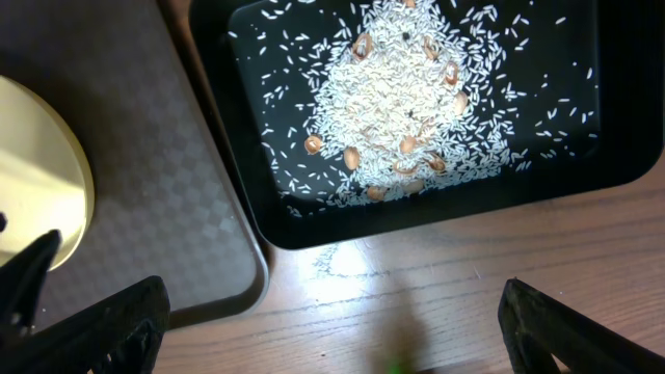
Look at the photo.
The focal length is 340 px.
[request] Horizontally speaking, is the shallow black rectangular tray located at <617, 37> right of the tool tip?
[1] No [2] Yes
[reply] 2
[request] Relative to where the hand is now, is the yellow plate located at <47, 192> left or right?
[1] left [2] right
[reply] 1
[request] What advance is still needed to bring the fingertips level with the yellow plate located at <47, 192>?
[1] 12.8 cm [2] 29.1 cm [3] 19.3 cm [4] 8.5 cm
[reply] 3
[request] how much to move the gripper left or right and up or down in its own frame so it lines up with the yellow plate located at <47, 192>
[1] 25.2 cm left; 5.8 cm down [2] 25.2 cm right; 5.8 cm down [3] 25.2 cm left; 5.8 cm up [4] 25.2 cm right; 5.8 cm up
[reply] 1
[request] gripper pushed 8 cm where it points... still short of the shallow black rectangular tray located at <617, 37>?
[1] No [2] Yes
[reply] 2
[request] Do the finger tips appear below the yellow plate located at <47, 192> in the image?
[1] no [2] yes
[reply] 2
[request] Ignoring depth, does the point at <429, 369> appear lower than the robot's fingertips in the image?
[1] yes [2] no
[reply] 1
